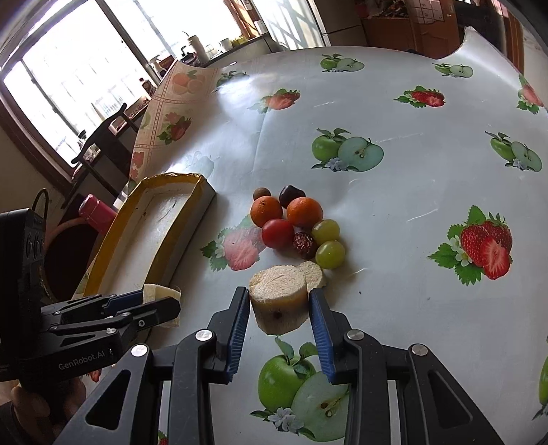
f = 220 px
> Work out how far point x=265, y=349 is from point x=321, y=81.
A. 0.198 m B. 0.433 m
B.
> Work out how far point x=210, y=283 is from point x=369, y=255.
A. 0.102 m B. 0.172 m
B.
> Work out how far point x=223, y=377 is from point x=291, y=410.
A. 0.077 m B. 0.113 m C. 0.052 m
B.
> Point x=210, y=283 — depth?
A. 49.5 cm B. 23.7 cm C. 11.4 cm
B.
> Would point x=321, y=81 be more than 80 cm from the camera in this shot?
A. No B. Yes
A.
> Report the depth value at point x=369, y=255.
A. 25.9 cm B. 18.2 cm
B.
